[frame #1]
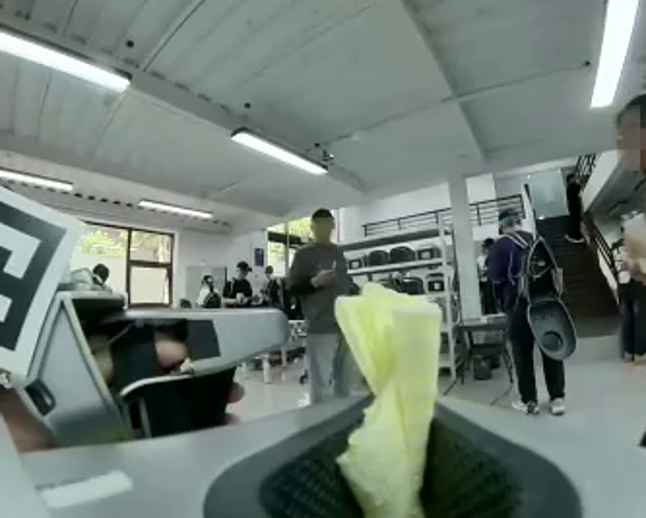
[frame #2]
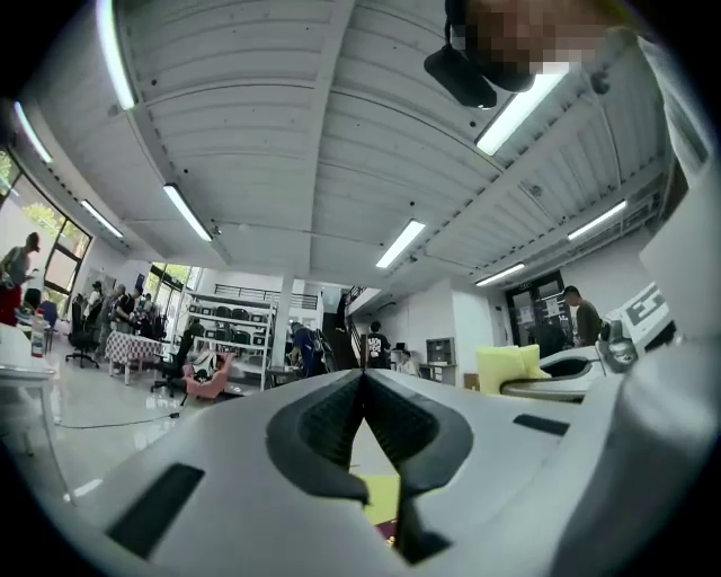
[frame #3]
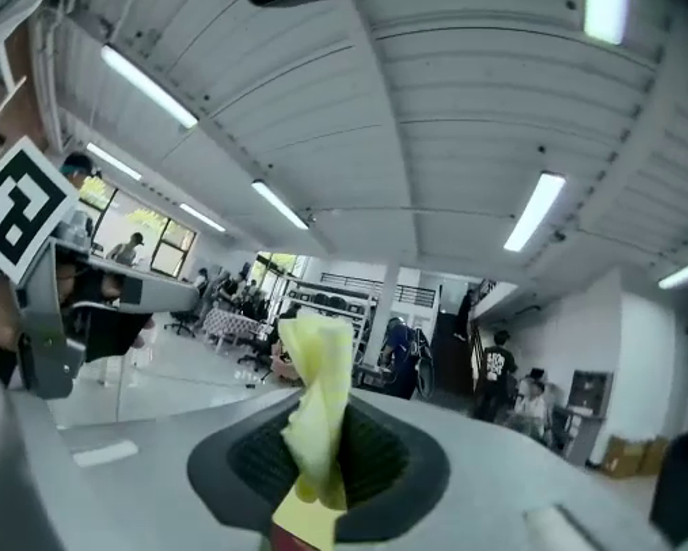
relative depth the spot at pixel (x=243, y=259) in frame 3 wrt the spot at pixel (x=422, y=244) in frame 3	1.92 meters.
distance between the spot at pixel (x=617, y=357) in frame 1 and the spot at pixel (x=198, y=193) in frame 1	6.07 meters.
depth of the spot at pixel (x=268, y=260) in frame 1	5.19 meters.
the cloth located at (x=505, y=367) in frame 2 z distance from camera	0.12 meters.
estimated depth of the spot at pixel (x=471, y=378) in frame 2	2.90 meters.
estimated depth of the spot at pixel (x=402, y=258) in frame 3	3.87 meters.
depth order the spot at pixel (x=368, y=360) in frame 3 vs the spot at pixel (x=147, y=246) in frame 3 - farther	The spot at pixel (x=147, y=246) in frame 3.
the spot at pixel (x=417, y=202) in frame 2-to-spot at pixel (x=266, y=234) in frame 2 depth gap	0.63 meters.
